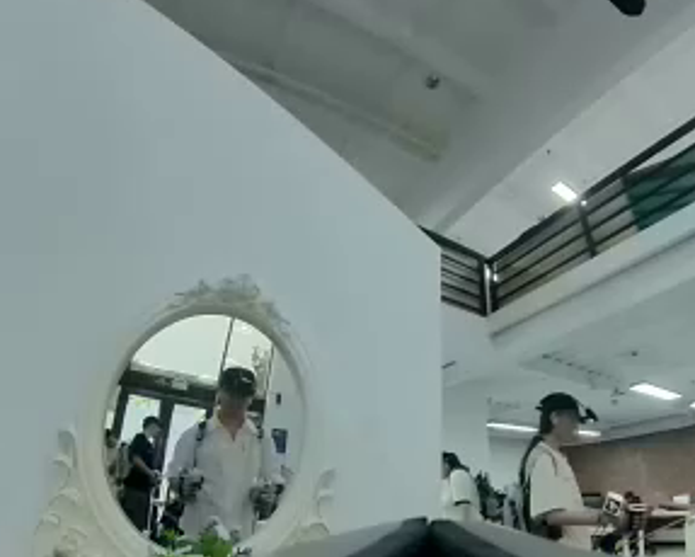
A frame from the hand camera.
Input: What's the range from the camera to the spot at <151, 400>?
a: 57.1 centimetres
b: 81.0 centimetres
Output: b
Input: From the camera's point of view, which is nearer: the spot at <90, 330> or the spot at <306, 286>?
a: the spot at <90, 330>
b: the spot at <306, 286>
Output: a
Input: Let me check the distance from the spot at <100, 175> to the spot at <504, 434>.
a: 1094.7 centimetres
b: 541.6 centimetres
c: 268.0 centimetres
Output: b
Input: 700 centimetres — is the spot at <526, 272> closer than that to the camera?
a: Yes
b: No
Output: a
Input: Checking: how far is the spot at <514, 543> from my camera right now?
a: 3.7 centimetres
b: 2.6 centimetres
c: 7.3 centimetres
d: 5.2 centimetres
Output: c
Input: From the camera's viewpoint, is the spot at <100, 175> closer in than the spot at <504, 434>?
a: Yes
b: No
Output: a
